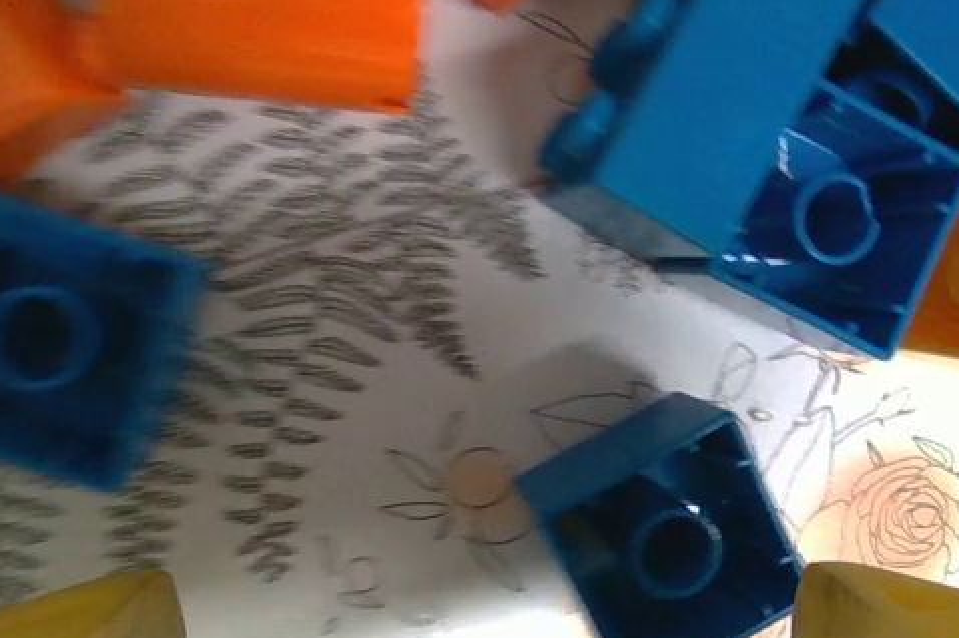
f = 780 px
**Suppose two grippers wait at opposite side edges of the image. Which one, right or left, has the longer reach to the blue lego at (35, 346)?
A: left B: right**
B: right

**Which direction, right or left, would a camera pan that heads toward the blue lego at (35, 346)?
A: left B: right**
A: left

